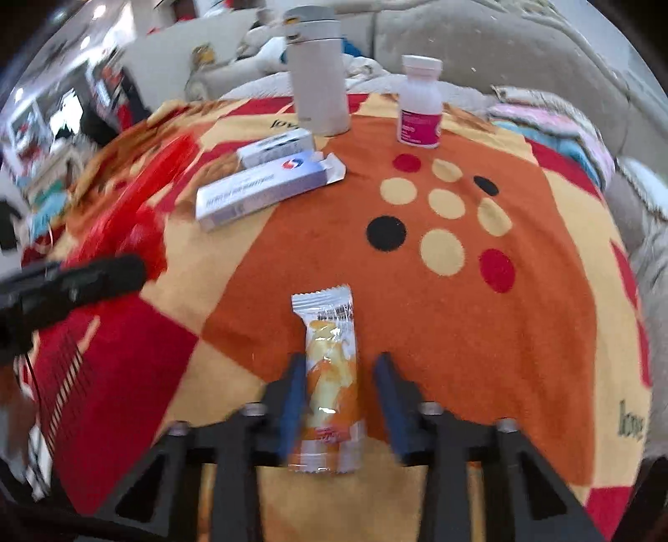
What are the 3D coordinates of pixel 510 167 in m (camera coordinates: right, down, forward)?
(0.196, -0.144, 0.214)

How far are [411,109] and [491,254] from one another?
17.4 centimetres

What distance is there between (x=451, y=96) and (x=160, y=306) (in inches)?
42.37

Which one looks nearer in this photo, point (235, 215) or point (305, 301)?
point (305, 301)

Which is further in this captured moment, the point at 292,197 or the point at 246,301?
the point at 292,197

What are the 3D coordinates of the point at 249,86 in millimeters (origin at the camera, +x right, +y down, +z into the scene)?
(-478, -1154, 1004)

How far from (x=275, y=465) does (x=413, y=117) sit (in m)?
0.293

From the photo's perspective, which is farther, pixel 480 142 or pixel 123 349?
pixel 480 142

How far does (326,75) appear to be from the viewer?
0.201 metres

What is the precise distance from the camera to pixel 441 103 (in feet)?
0.645

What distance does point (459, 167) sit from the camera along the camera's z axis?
8.28 inches

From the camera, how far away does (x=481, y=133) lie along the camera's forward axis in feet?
0.856

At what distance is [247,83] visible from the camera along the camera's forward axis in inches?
42.21

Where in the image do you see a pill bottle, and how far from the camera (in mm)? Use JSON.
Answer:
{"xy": [421, 104], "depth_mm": 197}

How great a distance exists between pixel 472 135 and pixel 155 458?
404 mm

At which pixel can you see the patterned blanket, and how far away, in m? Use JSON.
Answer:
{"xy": [501, 334], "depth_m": 0.122}

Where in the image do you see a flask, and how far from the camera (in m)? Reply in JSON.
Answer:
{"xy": [320, 79], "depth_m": 0.205}

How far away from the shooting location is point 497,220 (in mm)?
165

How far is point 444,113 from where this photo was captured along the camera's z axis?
0.298 meters

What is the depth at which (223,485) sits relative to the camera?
0.045 meters

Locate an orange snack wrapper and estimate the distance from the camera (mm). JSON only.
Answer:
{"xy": [330, 375], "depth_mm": 107}
